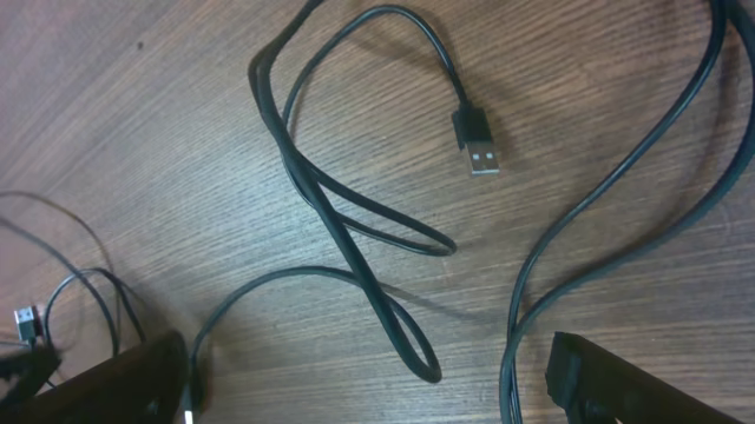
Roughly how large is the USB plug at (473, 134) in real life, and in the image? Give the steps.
Physical size ≈ 3.0 cm
Endpoints: (466, 106), (483, 174)
Size in the image = √((483 - 466)² + (174 - 106)²) = 70 px
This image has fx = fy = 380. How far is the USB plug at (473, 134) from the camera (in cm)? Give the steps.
Depth = focal length · physical size / size in the image = 380 · 3.0 / 70 = 16.3 cm
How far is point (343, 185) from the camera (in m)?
0.20
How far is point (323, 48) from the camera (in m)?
0.19
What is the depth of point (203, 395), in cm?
26.2
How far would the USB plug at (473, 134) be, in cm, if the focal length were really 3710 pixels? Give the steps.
Depth = focal length · physical size / size in the image = 3710 · 3.0 / 70 = 159.0 cm
